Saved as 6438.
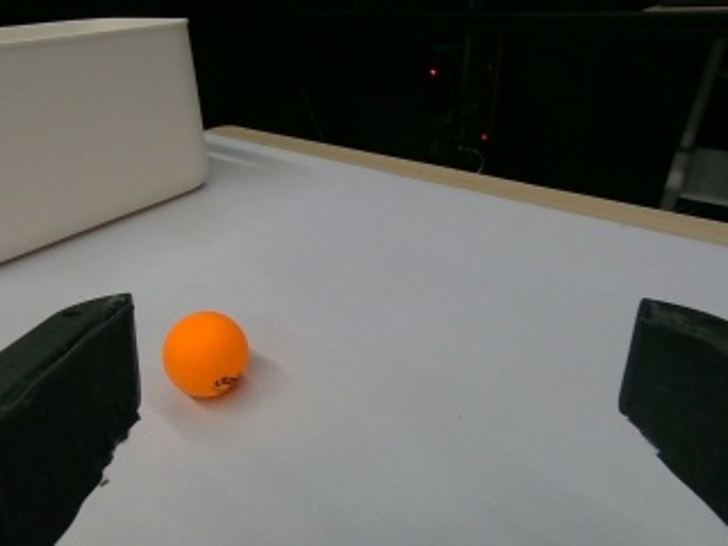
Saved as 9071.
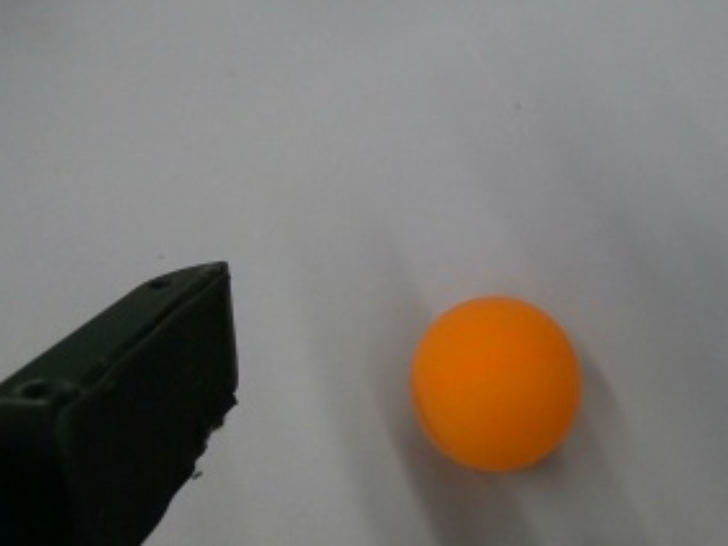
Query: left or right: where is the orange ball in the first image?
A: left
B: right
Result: A
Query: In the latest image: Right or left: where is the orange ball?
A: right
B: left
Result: A
